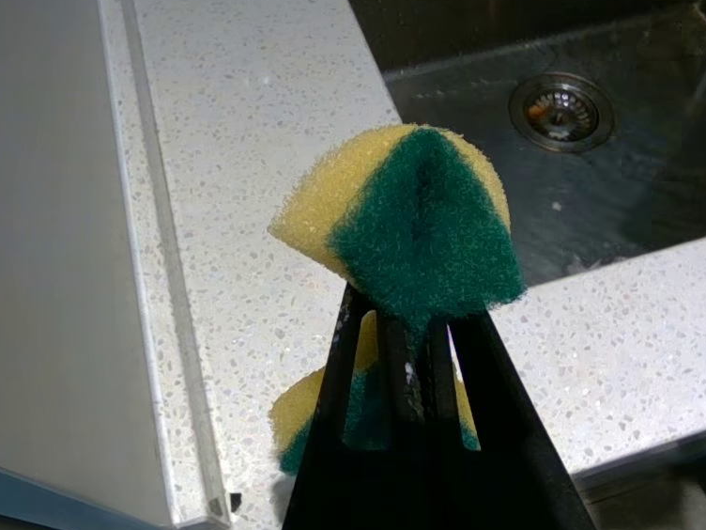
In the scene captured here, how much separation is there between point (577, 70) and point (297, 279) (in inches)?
21.72

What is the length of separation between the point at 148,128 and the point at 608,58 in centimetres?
58.3

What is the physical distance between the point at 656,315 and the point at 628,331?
2.0 centimetres

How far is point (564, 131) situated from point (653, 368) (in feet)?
1.45

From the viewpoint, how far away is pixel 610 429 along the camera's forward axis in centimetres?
29.4

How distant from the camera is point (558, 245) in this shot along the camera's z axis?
613 mm

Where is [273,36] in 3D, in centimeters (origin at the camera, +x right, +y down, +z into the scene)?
(-5.9, -16.9, 45.6)

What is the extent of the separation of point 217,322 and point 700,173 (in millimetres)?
570

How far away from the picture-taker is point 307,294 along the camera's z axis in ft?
1.11

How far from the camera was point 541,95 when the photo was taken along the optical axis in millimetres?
718

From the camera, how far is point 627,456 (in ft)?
0.94

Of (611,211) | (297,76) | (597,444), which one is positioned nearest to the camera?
(597,444)

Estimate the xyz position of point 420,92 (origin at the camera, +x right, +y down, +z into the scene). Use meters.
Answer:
(0.078, -0.200, 0.717)

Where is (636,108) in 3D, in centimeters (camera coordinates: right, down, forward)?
(32.7, -18.0, 70.8)

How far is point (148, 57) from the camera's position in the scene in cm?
44.4

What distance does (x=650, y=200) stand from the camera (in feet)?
2.11

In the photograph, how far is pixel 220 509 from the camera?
0.28 m

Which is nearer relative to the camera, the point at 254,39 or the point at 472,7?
the point at 254,39

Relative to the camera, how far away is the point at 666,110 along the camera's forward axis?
0.70 m

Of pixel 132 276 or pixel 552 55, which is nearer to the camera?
pixel 132 276

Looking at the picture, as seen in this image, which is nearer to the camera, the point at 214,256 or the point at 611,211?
the point at 214,256

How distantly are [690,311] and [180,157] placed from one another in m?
0.31

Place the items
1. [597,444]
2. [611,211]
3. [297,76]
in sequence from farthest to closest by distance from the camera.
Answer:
[611,211] > [297,76] > [597,444]
